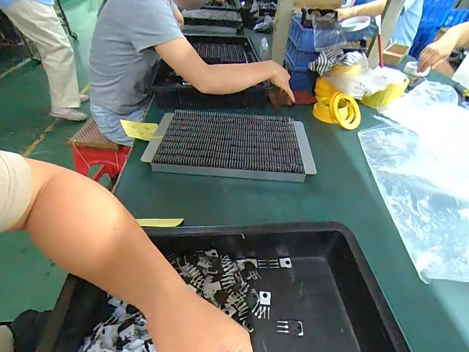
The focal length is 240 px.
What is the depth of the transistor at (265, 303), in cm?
33.3
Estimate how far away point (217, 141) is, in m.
0.569
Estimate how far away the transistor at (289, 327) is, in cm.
31.6
